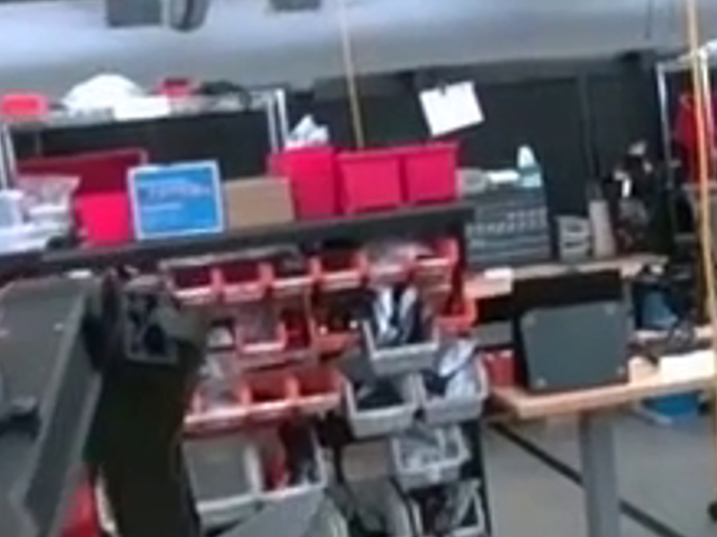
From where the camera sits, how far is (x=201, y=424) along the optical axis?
2.25m

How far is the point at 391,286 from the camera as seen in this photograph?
2.26 metres

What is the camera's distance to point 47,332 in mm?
451

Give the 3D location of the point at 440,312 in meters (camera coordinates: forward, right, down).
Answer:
(2.298, 0.181, 0.098)

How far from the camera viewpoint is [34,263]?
244.2 centimetres

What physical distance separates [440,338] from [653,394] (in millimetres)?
485

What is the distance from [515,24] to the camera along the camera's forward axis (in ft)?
17.52

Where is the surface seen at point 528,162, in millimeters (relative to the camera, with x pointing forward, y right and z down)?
(4910, 792, -484)

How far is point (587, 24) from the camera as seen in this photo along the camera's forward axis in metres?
5.32

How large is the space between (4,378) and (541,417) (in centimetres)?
191.8

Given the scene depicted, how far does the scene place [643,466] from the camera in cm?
399.7

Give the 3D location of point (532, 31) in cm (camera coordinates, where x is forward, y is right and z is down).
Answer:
(533.4, 87.2, -117.0)

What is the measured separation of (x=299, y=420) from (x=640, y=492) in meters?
1.88

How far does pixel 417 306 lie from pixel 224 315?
1.336 ft

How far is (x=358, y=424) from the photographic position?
88.34 inches

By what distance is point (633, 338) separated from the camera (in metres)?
2.57

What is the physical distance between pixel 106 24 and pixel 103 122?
6.343 feet
